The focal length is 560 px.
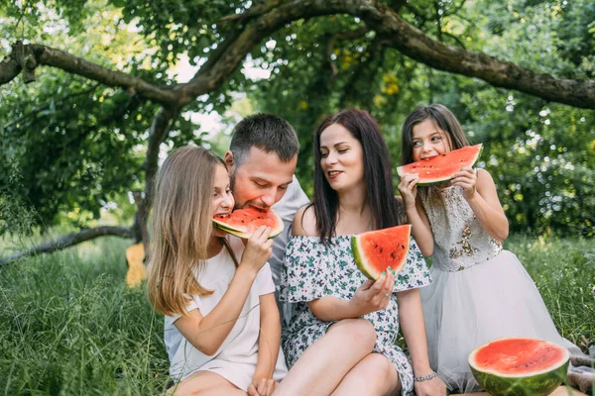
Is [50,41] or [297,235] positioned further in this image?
[50,41]

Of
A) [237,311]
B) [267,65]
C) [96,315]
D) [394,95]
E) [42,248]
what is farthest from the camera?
[394,95]

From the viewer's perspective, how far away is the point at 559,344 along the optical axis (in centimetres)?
336

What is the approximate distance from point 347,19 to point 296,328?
16.4 feet

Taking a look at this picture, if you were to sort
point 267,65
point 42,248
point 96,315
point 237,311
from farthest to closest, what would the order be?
point 267,65 > point 42,248 > point 96,315 > point 237,311

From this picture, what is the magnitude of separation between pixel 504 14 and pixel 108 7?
5.47 meters

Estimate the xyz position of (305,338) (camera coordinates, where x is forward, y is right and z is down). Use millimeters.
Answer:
(3199, 48, 798)

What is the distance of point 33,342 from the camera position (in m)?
3.14

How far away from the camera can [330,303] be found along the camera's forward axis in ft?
10.3

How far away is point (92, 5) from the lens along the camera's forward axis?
540cm

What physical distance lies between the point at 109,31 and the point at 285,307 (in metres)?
3.69

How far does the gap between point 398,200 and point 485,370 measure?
1.26m

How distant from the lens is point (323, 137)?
3438 mm

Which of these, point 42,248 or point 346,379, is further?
point 42,248

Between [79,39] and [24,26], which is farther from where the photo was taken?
[79,39]

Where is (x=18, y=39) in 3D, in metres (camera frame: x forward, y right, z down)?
(4.23, -2.10, -1.20)

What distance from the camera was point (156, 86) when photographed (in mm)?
5312

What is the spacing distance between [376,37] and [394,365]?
5450mm

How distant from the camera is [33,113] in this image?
5.34 metres

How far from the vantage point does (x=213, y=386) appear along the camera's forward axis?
2.81 metres

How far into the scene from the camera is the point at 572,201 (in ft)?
26.3

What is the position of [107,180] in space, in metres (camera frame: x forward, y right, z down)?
(5.85, -1.98, -0.18)

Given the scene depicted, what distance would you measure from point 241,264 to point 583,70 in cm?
581
